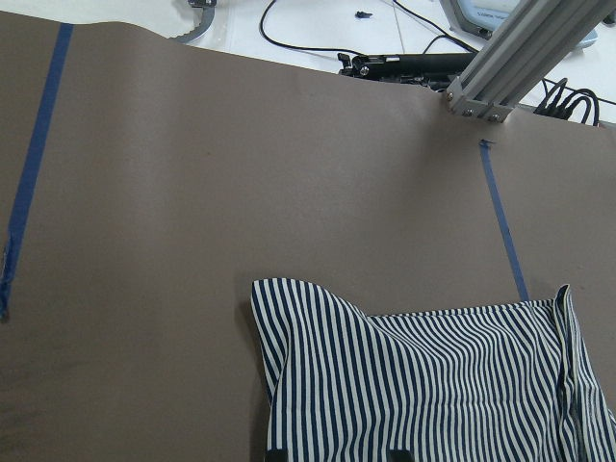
Question: What depth would a depth sensor at the camera report for the spot at pixel [433, 338]?
A) 34.7 cm
B) 16.5 cm
Answer: A) 34.7 cm

Question: What depth would a depth sensor at the camera report for the spot at pixel [330, 88]?
A) 24.4 cm
B) 13.6 cm
C) 43.8 cm
D) 7.6 cm
Answer: C) 43.8 cm

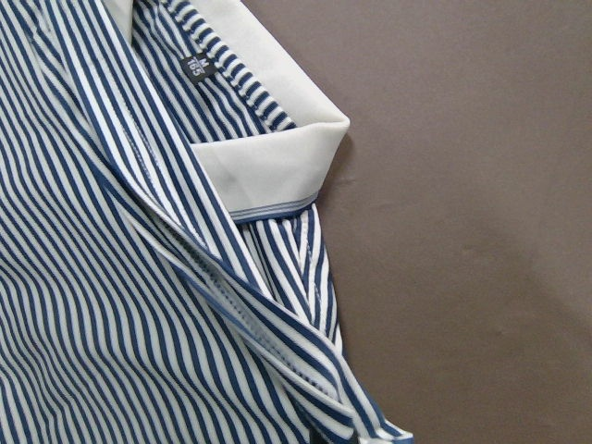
Question: What depth would a depth sensor at the camera report for the spot at pixel [101, 227]?
A) 41.9 cm
B) 26.3 cm
C) 10.3 cm
D) 16.5 cm
Answer: B) 26.3 cm

Question: What depth would a depth sensor at the camera report for the spot at pixel [272, 129]?
A) 20.6 cm
B) 36.1 cm
Answer: A) 20.6 cm

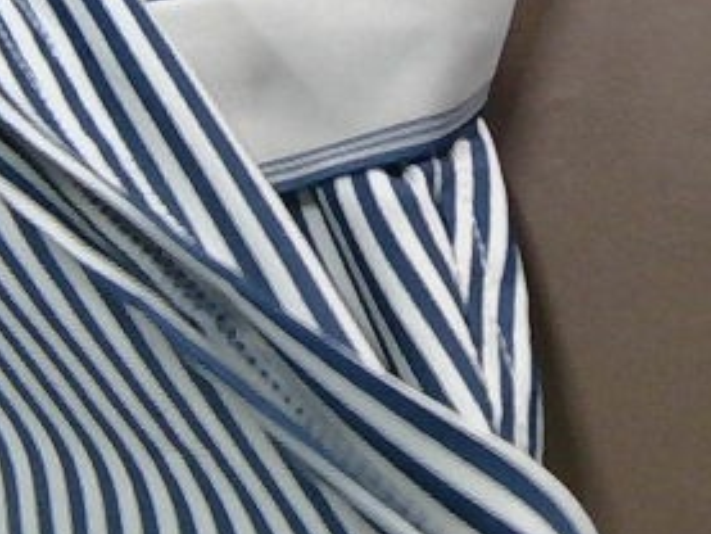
Question: What depth would a depth sensor at the camera report for the spot at pixel [607, 370]?
A) 10.7 cm
B) 21.4 cm
Answer: B) 21.4 cm

Question: What depth would a depth sensor at the camera report for the spot at pixel [496, 363]?
A) 10.7 cm
B) 7.1 cm
C) 16.3 cm
D) 24.7 cm
Answer: D) 24.7 cm

